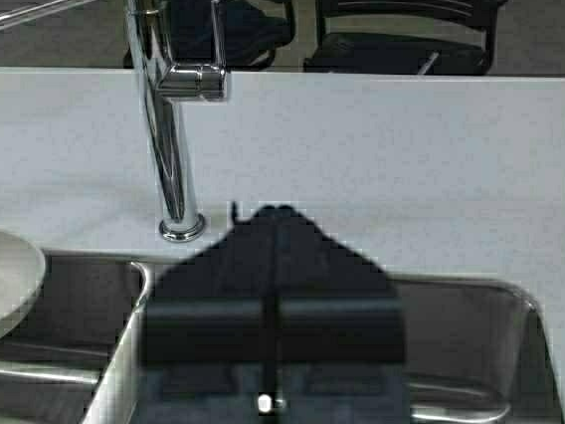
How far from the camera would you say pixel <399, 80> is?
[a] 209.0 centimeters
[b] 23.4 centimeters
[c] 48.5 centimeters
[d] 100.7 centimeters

[d] 100.7 centimeters

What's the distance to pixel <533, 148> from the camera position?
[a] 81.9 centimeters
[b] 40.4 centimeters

[a] 81.9 centimeters

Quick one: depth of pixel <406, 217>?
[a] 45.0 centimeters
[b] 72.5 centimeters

[b] 72.5 centimeters

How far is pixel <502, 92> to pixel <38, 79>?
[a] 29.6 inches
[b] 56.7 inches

[a] 29.6 inches

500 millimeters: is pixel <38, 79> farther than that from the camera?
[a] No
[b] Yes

[b] Yes

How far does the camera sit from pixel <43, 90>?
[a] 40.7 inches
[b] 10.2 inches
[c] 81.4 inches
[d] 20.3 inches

[a] 40.7 inches

